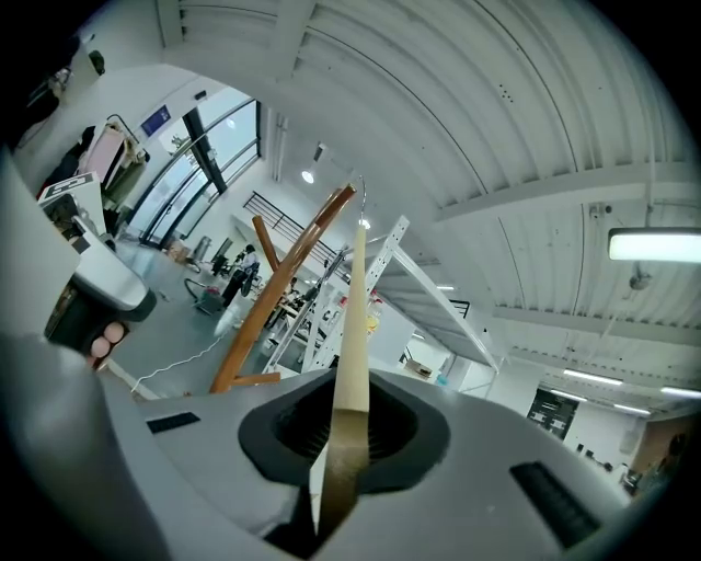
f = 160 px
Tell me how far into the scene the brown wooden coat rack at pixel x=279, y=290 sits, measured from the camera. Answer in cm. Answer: The camera is 24.9 cm from the brown wooden coat rack at pixel x=279, y=290.
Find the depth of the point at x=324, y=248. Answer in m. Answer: Close to 6.484 m.
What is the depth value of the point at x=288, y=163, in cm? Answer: Around 487.2 cm.
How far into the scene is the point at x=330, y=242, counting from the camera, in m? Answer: Maybe 6.415 m.
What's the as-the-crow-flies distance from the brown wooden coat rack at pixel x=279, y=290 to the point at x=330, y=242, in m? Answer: I get 6.419 m.
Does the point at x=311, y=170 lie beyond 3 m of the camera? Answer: yes
